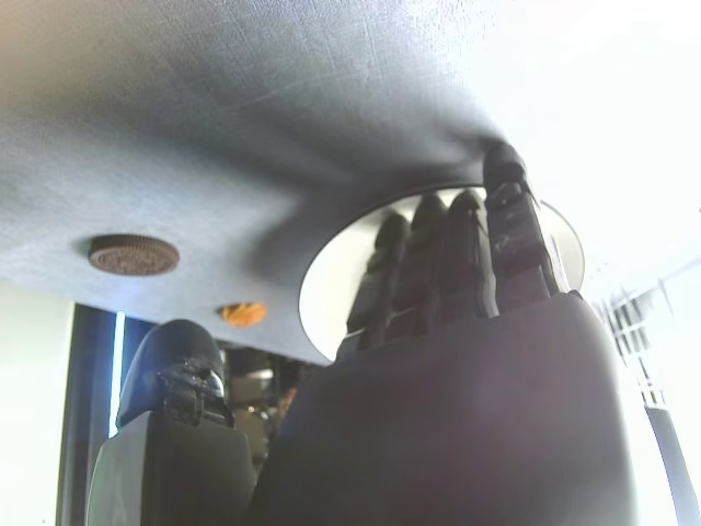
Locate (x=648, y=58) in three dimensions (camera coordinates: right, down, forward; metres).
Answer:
(0.102, -0.083, 0.132)

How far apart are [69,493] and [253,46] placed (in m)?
0.581

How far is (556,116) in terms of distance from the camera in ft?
0.507

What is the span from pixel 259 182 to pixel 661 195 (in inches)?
9.77

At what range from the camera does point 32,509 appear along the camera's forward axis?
398 mm

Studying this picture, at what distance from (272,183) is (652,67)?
0.531 feet

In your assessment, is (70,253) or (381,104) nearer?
(381,104)

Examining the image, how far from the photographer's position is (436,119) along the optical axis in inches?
5.73

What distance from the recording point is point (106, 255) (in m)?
0.194

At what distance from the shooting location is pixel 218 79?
0.368 ft

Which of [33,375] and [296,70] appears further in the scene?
[33,375]

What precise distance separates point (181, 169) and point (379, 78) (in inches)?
3.48

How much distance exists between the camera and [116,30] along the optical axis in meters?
0.092

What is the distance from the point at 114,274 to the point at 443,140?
22.0 cm

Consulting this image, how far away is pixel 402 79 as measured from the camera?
125 millimetres

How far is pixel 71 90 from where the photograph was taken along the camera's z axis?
0.347 ft

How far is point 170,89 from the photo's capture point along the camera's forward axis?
11.2 cm

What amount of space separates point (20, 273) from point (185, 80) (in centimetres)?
18.4

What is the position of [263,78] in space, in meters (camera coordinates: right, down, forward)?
(-0.036, -0.064, 0.115)

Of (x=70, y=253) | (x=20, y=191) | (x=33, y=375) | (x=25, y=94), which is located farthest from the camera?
(x=33, y=375)

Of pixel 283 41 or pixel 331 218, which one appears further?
pixel 331 218

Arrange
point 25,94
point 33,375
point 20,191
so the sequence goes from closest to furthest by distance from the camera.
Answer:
point 25,94, point 20,191, point 33,375

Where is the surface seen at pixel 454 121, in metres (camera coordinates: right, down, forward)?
(0.032, -0.065, 0.148)
